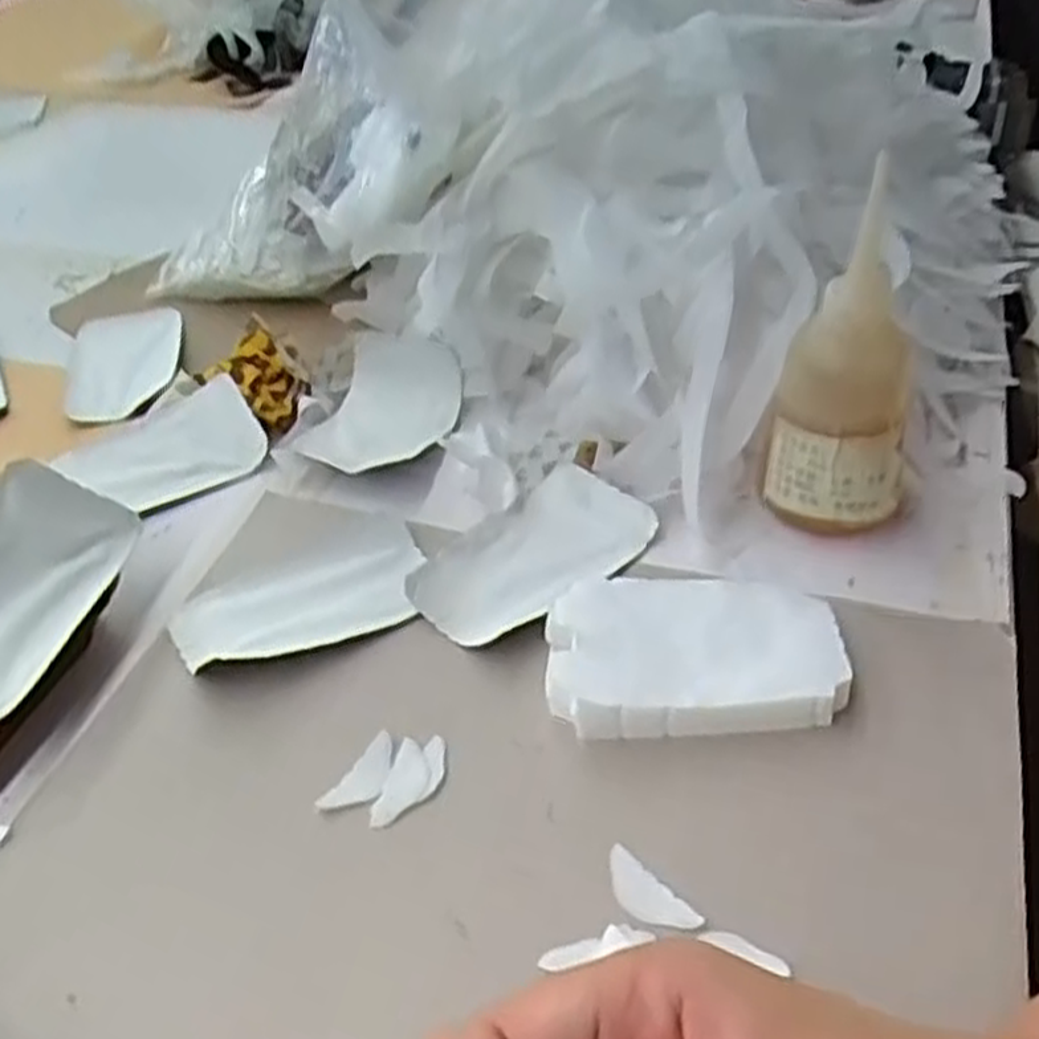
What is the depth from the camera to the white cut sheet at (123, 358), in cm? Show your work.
Opposite edges: (67, 365), (178, 365)
Actual size across the line of sight: about 7.0 cm
Apparent size = 178 - 67 = 111 px
Focal length: about 1040 px
Depth = focal length * actual size / apparent size = 1040 * 7.0 / 111 = 65.6 cm
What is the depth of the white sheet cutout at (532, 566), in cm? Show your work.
Opposite edges: (437, 630), (628, 494)
Actual size across the line of sight: about 11.2 cm
Apparent size = sqrt((628 - 437)^2 + (630 - 494)^2) = 234 px
Depth = focal length * actual size / apparent size = 1040 * 11.2 / 234 = 49.8 cm
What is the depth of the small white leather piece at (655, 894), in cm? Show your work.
Opposite edges: (610, 849), (699, 928)
Actual size across the line of sight: about 4.2 cm
Apparent size = sqrt((699 - 610)^2 + (928 - 849)^2) = 119 px
Depth = focal length * actual size / apparent size = 1040 * 4.2 / 119 = 36.7 cm
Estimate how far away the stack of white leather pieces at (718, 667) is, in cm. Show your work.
Opposite edges: (546, 661), (851, 663)
Actual size across the line of sight: about 12.8 cm
Apparent size = sqrt((851 - 546)^2 + (663 - 661)^2) = 305 px
Depth = focal length * actual size / apparent size = 1040 * 12.8 / 305 = 43.6 cm
